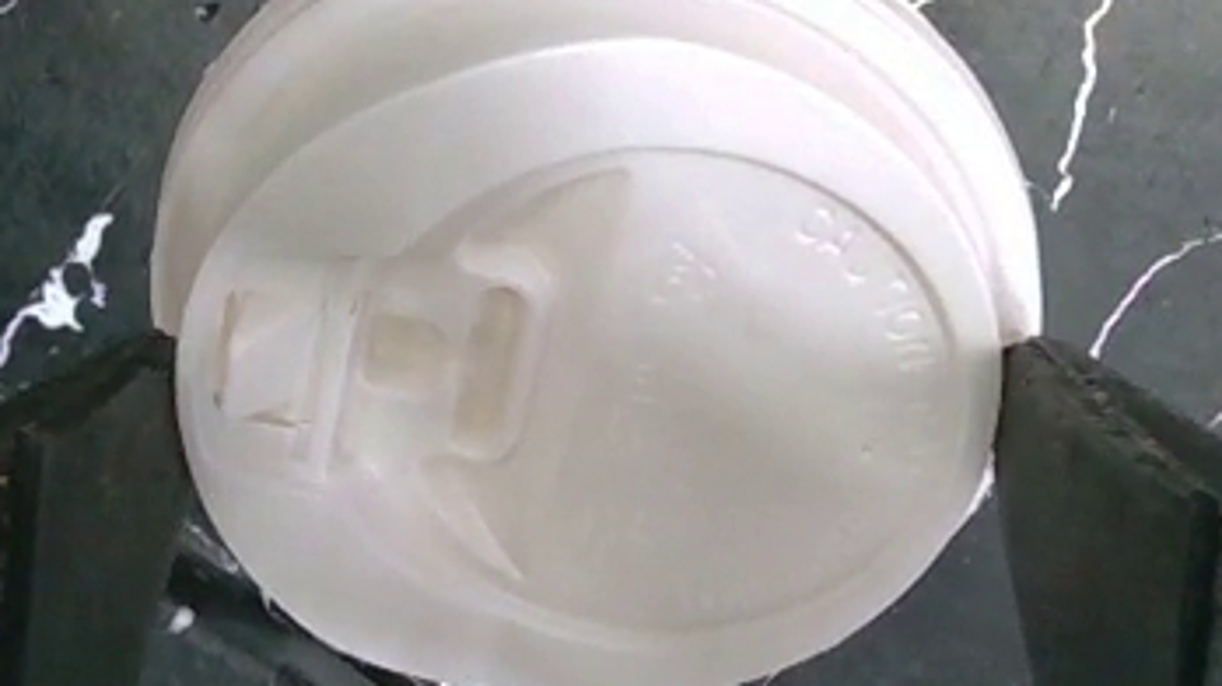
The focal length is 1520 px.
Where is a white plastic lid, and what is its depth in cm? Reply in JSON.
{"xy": [593, 215], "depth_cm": 13.5}
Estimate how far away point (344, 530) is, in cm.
14.8
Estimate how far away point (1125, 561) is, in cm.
10.9
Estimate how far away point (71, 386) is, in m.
0.128
